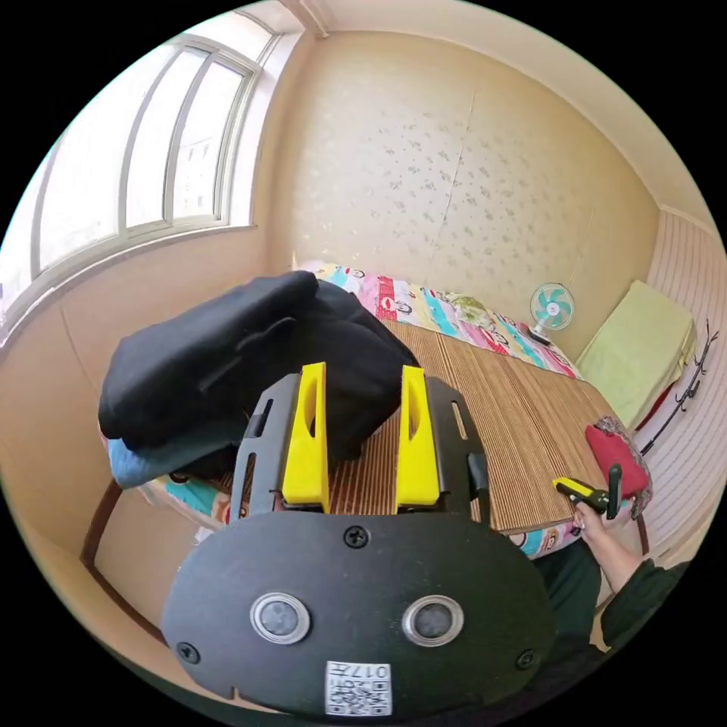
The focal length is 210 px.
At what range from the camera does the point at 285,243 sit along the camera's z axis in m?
1.43

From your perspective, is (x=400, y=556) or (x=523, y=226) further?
(x=523, y=226)

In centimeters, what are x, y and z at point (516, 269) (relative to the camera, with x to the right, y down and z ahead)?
(116.7, -79.1, 133.2)

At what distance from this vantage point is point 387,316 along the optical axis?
0.99 metres

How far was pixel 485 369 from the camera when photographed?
0.82 meters

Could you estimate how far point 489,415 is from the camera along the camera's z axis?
60.7 cm

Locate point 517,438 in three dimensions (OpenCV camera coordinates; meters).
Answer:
(0.461, 0.207, 0.545)

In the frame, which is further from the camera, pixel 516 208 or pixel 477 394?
pixel 516 208

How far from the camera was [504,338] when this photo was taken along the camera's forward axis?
45.81 inches

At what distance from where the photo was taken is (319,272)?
131.2 cm

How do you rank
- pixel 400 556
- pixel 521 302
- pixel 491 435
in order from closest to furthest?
1. pixel 400 556
2. pixel 491 435
3. pixel 521 302

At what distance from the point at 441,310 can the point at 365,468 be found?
1.11 m

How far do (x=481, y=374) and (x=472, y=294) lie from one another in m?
1.02

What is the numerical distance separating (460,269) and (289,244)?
52.29 inches

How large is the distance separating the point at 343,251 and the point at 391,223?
410mm

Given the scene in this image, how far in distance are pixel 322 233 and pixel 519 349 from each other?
1570 mm

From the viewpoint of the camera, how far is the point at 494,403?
65.6cm

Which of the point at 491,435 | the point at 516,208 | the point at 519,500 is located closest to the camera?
the point at 519,500

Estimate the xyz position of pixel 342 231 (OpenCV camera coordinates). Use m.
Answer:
(-0.183, -1.014, 1.362)

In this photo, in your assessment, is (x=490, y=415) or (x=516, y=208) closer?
(x=490, y=415)

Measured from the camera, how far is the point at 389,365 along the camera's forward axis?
0.33m

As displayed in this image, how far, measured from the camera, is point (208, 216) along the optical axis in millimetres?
943

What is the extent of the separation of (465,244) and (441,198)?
37.6 centimetres
